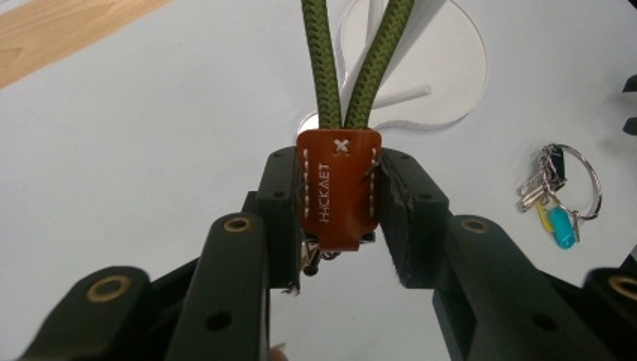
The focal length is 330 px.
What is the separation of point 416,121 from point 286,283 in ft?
0.91

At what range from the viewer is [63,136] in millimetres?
268

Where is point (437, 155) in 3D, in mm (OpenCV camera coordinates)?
(122, -26, 332)

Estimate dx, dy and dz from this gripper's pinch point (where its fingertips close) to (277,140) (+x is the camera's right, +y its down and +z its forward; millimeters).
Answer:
(-43, -33, 195)

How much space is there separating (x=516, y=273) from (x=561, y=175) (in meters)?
0.36

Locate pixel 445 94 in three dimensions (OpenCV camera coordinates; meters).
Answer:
(0.130, -0.089, 0.334)

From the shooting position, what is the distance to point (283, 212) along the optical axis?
7.6 centimetres

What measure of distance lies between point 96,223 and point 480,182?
355mm

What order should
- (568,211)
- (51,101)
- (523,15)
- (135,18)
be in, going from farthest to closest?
1. (523,15)
2. (568,211)
3. (135,18)
4. (51,101)

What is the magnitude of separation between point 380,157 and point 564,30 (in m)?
0.45

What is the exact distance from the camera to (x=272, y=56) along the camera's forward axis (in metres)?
0.32

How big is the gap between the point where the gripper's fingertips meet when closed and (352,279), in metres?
0.21

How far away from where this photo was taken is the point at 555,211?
33.3 centimetres

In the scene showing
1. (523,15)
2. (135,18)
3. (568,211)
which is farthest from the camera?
(523,15)

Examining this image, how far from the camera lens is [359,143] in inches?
3.76

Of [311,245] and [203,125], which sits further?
[203,125]

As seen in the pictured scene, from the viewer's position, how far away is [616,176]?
37.3 centimetres

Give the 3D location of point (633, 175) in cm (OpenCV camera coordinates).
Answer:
(36.7, -0.7, 37.8)

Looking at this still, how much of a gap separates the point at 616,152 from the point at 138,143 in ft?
1.69

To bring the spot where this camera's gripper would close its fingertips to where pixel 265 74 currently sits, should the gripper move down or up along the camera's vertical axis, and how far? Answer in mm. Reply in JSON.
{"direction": "up", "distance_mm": 97}

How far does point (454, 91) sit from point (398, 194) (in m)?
0.29

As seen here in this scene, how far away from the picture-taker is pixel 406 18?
9.4cm

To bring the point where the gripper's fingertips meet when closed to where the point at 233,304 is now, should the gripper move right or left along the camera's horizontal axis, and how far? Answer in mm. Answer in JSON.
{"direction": "left", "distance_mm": 19}

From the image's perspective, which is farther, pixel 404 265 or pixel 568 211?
pixel 568 211

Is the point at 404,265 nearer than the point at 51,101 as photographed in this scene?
Yes

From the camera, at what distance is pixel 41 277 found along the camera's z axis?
246mm

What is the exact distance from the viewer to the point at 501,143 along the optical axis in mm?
350
